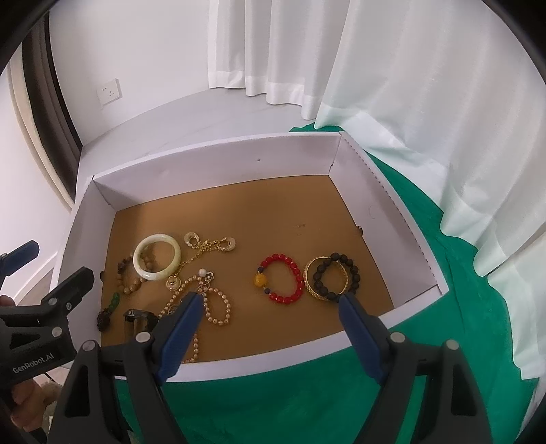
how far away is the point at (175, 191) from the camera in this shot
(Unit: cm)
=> It's roughly 35.4cm from the lens.
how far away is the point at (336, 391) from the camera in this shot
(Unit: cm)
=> It's roughly 19.9cm from the lens.
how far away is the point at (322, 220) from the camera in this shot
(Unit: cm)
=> It's roughly 34.2cm from the lens.
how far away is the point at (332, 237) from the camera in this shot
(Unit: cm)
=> It's roughly 32.4cm from the lens.
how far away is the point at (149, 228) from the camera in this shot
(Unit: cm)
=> It's roughly 31.9cm from the lens.
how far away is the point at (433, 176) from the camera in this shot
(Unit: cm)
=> It's roughly 37.0cm from the lens.
